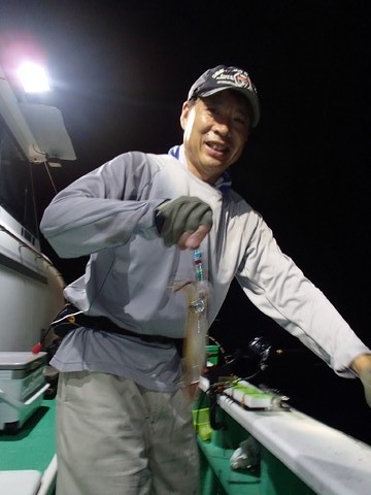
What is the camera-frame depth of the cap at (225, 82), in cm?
98.5
